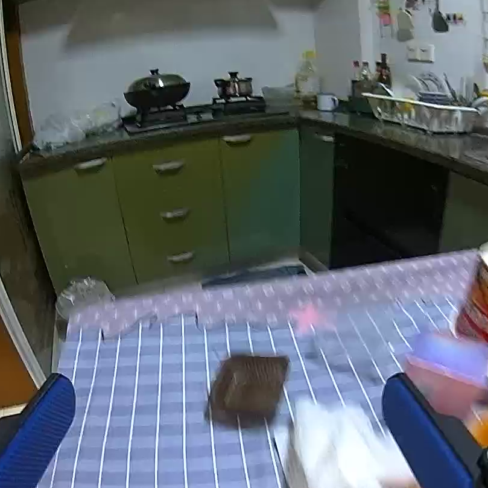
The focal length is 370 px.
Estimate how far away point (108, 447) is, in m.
0.314
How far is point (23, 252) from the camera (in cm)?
132.5
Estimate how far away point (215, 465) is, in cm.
29.5
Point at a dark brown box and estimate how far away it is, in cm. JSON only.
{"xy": [250, 389], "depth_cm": 34.5}
